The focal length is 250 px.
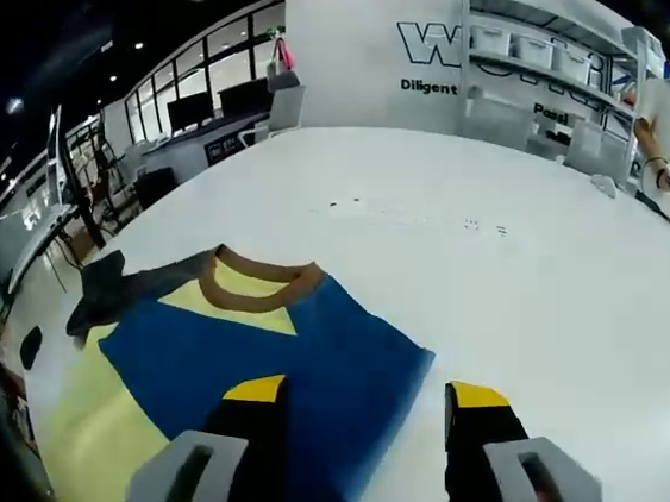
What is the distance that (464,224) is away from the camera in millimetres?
280

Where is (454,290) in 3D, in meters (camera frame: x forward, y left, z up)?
(0.199, -0.103, -0.034)

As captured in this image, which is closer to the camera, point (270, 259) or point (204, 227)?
point (270, 259)

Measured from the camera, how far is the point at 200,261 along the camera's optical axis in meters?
0.265

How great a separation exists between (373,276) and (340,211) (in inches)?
5.11

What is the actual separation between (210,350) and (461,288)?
0.718 ft

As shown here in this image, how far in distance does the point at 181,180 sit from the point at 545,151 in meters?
3.000

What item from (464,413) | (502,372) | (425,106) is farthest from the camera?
(425,106)

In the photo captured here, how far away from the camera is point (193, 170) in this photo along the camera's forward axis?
1874mm

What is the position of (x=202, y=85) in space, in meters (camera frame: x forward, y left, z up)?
(3.170, 2.340, 2.857)

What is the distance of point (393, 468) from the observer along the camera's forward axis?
0.325ft

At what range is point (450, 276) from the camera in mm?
213

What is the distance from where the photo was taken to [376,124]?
2267mm

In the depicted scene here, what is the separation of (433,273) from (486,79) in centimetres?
241.1

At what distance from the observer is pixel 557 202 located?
32.4 centimetres

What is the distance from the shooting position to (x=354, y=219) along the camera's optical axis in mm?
308

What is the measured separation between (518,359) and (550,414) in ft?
0.173

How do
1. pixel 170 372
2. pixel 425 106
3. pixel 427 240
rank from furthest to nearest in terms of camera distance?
pixel 425 106, pixel 427 240, pixel 170 372

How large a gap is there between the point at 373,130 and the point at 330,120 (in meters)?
1.894

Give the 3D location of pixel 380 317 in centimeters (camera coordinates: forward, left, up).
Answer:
(18.8, -3.5, -5.1)

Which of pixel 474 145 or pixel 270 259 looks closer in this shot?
pixel 270 259

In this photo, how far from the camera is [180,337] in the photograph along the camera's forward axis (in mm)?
183

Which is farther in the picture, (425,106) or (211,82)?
(211,82)
